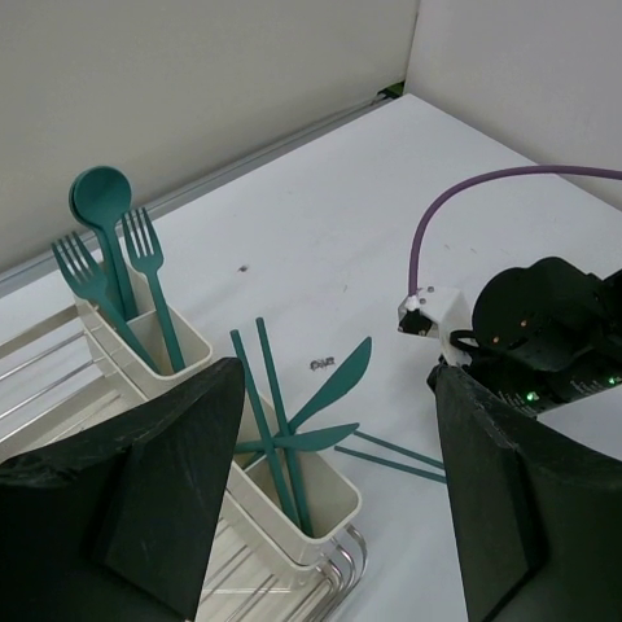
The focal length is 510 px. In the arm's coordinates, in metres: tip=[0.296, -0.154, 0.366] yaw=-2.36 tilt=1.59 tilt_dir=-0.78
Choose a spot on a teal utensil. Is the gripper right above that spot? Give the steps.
Teal utensil: pixel (143, 245)
Going straight down, the gripper lands at: (313, 551)
Gap right in the image ≈ -0.140 m
Gap up in the image ≈ 0.195 m
Image right, in the arm's axes = (cos(yaw), sin(yaw)) = (cos(-2.36), sin(-2.36)) = (-0.710, -0.704)
Image up, in the arm's axes = (-sin(yaw), cos(yaw)) = (0.704, -0.710)
Move = gap right × image right + gap up × image up = -0.140 × (-0.710, -0.704) + 0.195 × (0.704, -0.710) = (0.237, -0.040) m
Goal = tip + move = (0.296, -0.154) + (0.237, -0.040) = (0.533, -0.194) m
Distance to move = √(0.237² + (-0.040)²) = 0.240 m
Lined up (within 0.02 m)? 0.240 ≥ 0.02, so no
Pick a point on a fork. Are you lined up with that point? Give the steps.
Fork: pixel (86, 277)
Going straight down, the gripper lands at: (313, 551)
Gap right in the image ≈ -0.165 m
Gap up in the image ≈ 0.152 m
Image right, in the arm's axes = (cos(yaw), sin(yaw)) = (cos(-2.36), sin(-2.36)) = (-0.710, -0.704)
Image up, in the arm's axes = (-sin(yaw), cos(yaw)) = (0.704, -0.710)
Move = gap right × image right + gap up × image up = -0.165 × (-0.710, -0.704) + 0.152 × (0.704, -0.710) = (0.224, 0.008) m
Goal = tip + move = (0.296, -0.154) + (0.224, 0.008) = (0.520, -0.146) m
Distance to move = √(0.224² + 0.008²) = 0.224 m
Lined up (within 0.02 m)? 0.224 ≥ 0.02, so no
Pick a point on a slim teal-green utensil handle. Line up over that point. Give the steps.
Slim teal-green utensil handle: pixel (166, 323)
Going straight down, the gripper lands at: (313, 551)
Gap right in the image ≈ -0.119 m
Gap up in the image ≈ 0.154 m
Image right, in the arm's axes = (cos(yaw), sin(yaw)) = (cos(-2.36), sin(-2.36)) = (-0.710, -0.704)
Image up, in the arm's axes = (-sin(yaw), cos(yaw)) = (0.704, -0.710)
Move = gap right × image right + gap up × image up = -0.119 × (-0.710, -0.704) + 0.154 × (0.704, -0.710) = (0.193, -0.026) m
Goal = tip + move = (0.296, -0.154) + (0.193, -0.026) = (0.489, -0.180) m
Distance to move = √(0.193² + (-0.026)²) = 0.195 m
Lined up before moving (within 0.02 m)? 0.195 ≥ 0.02, so no
